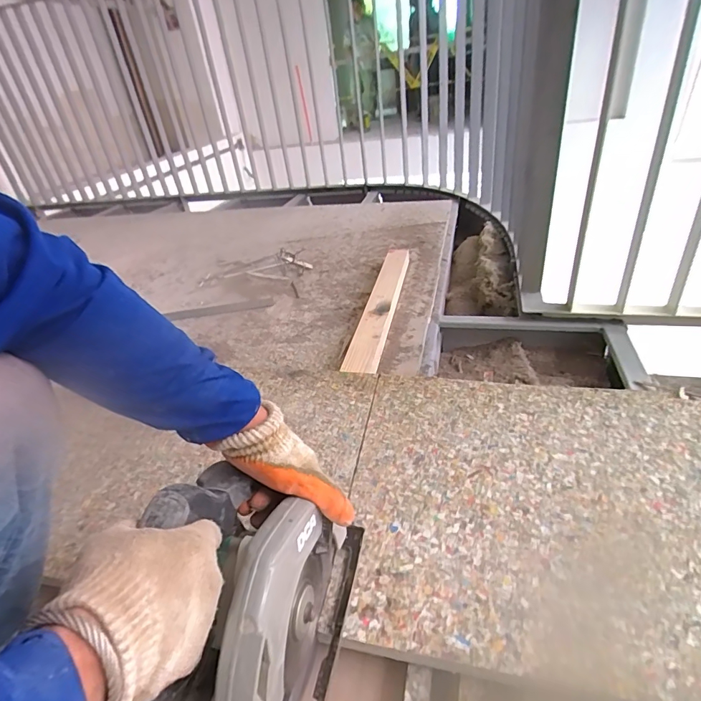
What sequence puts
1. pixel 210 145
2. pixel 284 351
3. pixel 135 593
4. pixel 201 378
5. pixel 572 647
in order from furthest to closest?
1. pixel 210 145
2. pixel 284 351
3. pixel 572 647
4. pixel 201 378
5. pixel 135 593

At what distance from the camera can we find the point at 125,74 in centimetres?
208.9

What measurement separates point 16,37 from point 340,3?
5.160ft

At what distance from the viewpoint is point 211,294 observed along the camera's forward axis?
47.87 inches

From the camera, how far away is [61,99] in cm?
216.2

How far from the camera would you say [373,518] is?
20.95 inches

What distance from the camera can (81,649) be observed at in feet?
0.736

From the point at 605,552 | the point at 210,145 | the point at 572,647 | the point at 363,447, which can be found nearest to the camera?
the point at 572,647

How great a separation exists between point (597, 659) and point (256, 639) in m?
0.328

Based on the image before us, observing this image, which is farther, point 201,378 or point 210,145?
point 210,145

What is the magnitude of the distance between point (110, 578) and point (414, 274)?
1.038 metres

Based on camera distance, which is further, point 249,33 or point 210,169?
point 210,169

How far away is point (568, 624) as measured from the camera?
0.426 metres

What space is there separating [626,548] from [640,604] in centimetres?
6.3

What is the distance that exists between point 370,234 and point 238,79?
1226 mm

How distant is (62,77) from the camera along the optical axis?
6.942ft

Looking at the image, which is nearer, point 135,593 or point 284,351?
point 135,593

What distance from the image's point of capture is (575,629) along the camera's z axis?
16.62 inches

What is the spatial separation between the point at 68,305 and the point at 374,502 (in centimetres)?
40.8

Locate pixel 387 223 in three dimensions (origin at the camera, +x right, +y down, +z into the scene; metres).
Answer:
(0.134, -0.463, 1.566)

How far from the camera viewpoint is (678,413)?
63.1 centimetres

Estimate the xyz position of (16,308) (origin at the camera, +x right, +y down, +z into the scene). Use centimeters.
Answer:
(-21.6, -2.7, 27.8)

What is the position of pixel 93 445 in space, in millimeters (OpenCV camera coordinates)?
(-419, 155, 702)
